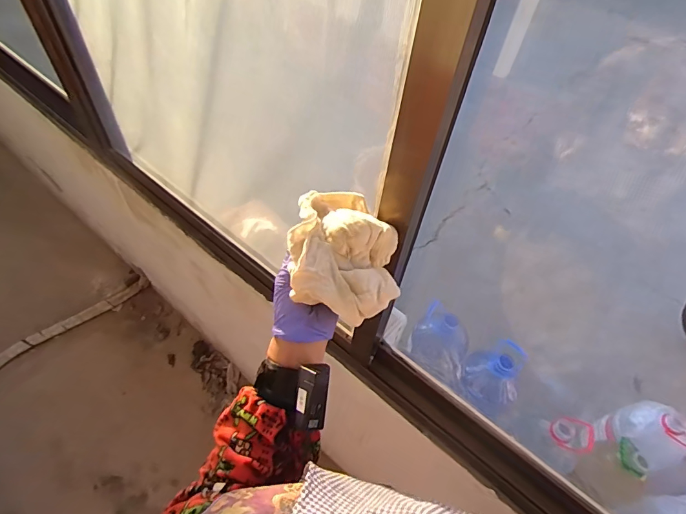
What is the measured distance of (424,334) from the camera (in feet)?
5.180

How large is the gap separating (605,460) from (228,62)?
168.4 centimetres

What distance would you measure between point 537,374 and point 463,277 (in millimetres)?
790

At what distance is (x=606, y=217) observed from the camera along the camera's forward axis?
8.124 ft

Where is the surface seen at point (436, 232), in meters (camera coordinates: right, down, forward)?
(0.598, -0.155, 2.621)

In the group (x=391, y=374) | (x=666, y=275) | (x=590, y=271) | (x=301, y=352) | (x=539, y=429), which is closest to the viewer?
(x=301, y=352)

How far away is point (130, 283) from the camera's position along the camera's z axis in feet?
5.671

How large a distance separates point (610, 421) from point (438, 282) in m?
1.226

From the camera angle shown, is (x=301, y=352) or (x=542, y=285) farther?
(x=542, y=285)

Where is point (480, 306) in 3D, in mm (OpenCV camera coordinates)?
(890, 320, 2654)

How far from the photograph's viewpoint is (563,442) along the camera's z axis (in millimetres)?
1387

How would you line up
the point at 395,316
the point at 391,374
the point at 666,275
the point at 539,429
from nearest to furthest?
the point at 391,374, the point at 395,316, the point at 539,429, the point at 666,275

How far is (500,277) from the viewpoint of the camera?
8.777 feet

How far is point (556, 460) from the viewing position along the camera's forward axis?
140.4 centimetres

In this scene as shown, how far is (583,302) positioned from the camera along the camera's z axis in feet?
8.142

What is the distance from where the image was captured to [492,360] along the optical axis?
147.6 centimetres

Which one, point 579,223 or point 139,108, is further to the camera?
point 579,223

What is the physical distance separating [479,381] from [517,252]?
1387 millimetres

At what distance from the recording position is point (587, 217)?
8.272ft

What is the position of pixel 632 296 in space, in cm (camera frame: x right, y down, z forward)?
(167.3, 22.6, 236.9)

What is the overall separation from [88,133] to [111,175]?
0.119 m

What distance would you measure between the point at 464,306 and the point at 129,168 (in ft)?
6.945

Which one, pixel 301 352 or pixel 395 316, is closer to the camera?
pixel 301 352
